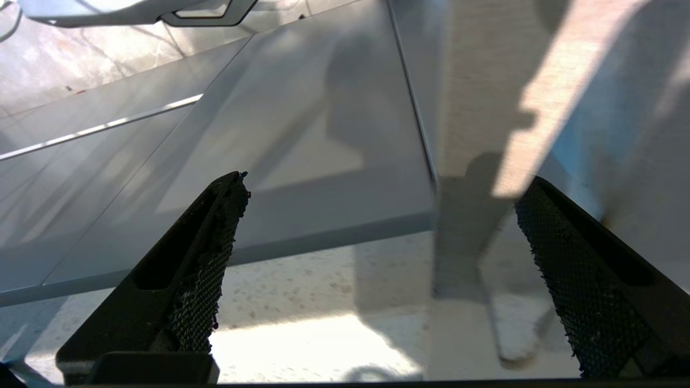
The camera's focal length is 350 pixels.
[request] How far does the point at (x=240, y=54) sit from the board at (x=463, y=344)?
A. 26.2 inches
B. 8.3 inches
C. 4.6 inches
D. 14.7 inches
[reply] A.
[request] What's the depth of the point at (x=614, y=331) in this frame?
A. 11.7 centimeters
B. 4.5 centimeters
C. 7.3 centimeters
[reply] C.
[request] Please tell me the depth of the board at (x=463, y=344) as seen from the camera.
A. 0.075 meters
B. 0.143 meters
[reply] B.
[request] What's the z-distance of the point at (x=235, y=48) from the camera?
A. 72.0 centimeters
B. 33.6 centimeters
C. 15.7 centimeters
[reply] A.
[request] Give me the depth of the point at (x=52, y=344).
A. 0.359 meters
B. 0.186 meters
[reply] B.
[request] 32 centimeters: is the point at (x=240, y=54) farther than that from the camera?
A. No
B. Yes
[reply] B.
